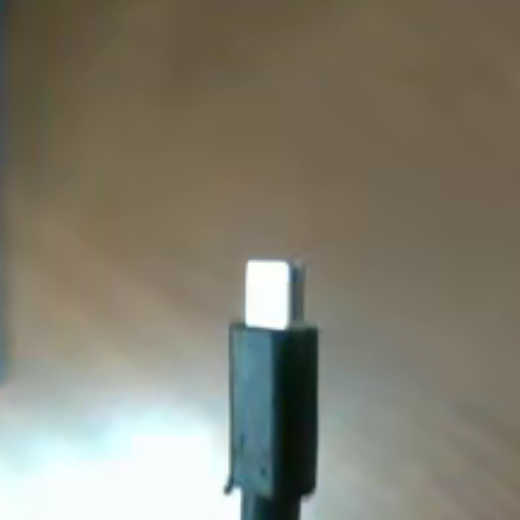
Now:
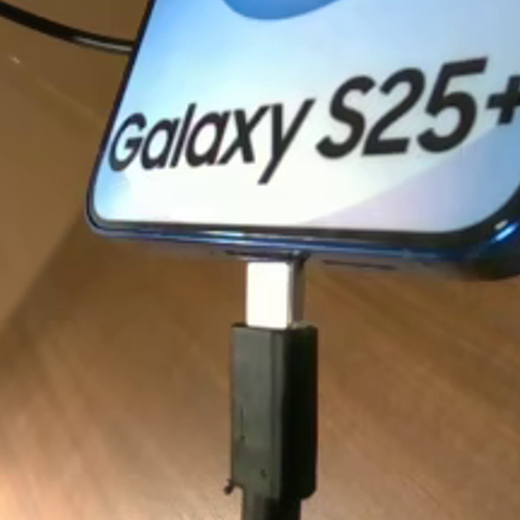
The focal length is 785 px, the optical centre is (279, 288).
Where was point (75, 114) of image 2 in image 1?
out of view
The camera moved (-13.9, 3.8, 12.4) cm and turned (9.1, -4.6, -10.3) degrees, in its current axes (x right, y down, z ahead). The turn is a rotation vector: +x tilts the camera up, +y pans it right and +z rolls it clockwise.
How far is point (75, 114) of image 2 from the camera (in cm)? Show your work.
Same point in image 1: out of view, so can't triangulate
Depth ≈ 79.1 cm
